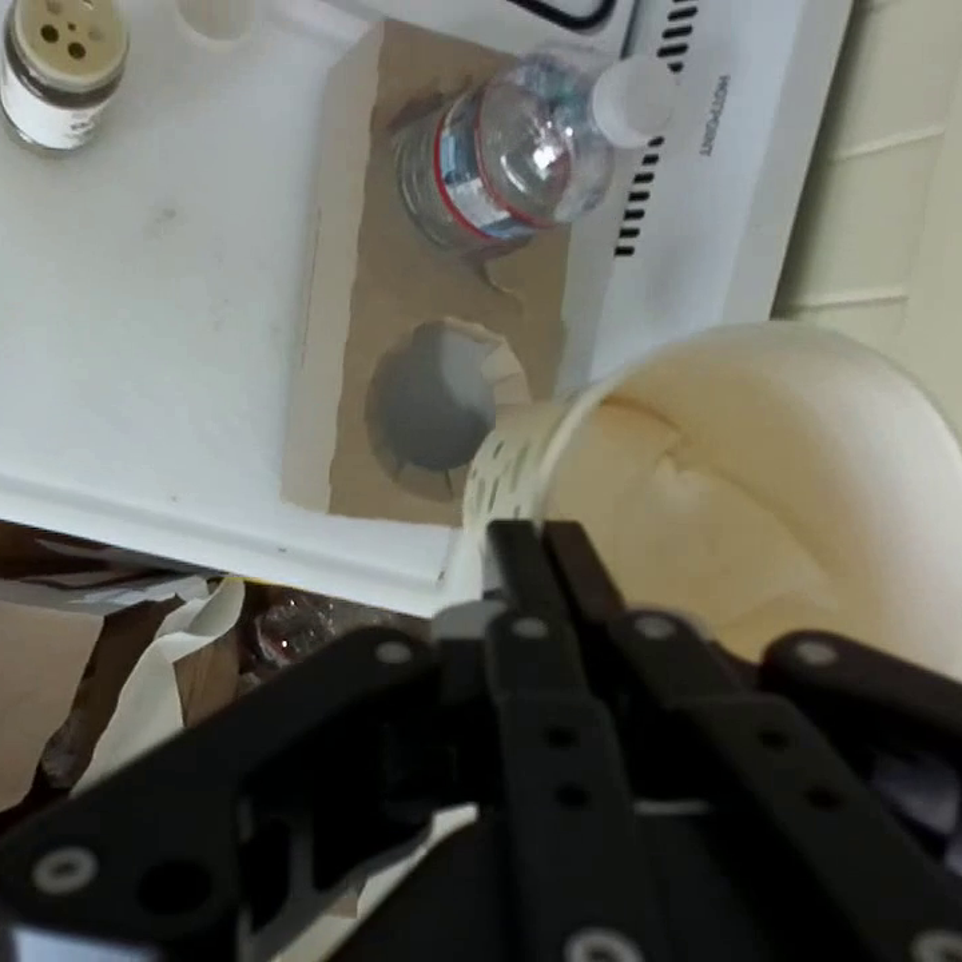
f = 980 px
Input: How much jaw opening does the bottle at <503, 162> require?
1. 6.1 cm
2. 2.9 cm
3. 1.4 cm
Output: 1
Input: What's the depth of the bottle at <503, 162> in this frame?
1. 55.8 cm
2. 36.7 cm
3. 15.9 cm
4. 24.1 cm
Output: 2
